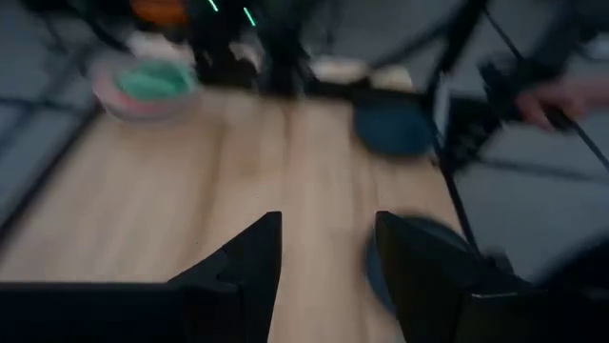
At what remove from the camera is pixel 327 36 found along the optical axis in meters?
2.757

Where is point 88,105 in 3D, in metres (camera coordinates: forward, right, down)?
(0.627, -0.448, -0.142)

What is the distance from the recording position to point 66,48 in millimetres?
2237

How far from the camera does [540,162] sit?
212.6 cm

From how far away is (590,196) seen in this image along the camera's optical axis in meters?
1.979

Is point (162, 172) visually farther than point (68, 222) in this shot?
Yes

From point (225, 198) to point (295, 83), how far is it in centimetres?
34.7

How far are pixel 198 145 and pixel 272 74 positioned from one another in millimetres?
245

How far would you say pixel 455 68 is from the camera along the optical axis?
68.2cm

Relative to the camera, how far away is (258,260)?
0.071 m

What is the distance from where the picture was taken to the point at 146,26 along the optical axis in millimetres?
2512

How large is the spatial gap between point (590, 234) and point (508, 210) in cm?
47.1

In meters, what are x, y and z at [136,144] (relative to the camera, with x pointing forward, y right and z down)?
(0.589, -0.327, -0.058)

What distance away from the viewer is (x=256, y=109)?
2.306 feet

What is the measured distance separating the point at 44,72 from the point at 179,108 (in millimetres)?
2123

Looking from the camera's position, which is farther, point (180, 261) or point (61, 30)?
point (61, 30)

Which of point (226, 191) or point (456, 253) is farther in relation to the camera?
point (226, 191)
